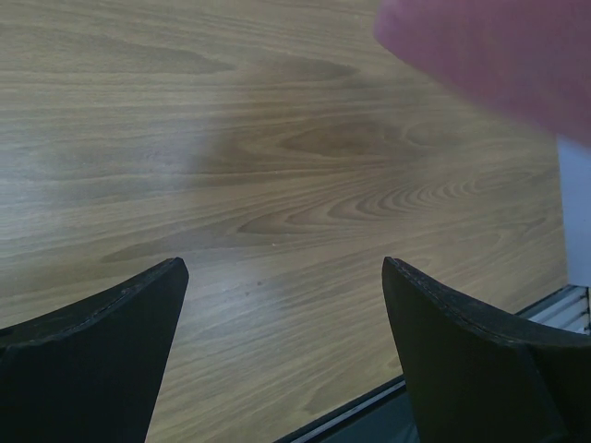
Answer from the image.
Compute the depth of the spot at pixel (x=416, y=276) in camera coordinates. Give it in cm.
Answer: 11.9
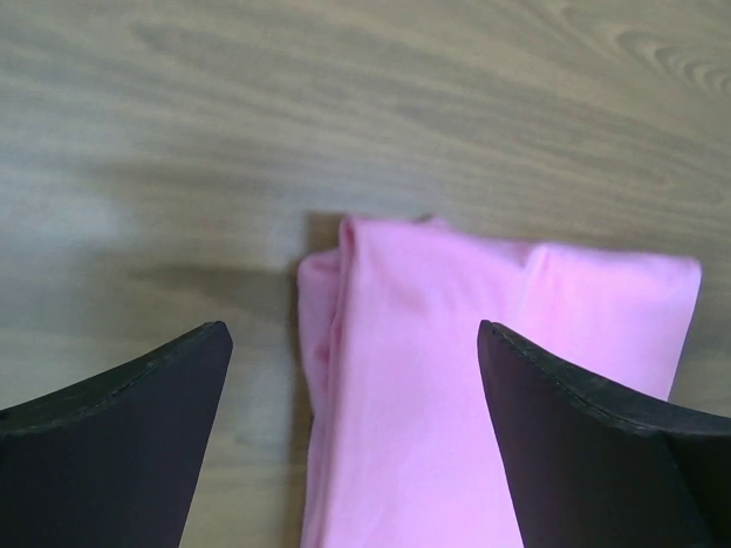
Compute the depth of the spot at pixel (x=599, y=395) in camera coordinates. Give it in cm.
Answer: 8.4
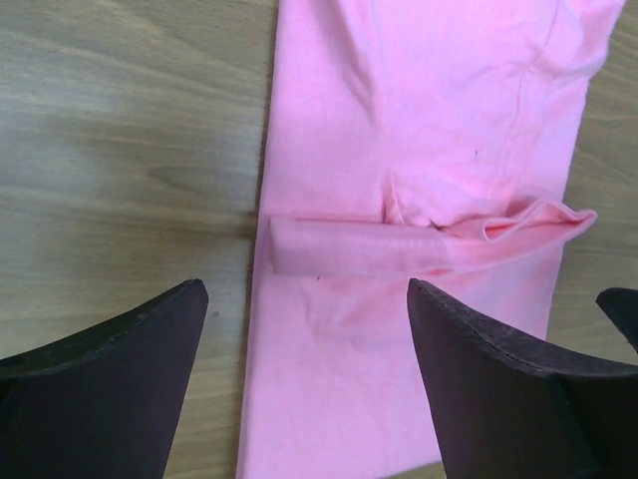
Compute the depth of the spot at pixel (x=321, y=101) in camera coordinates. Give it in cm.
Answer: 19.6
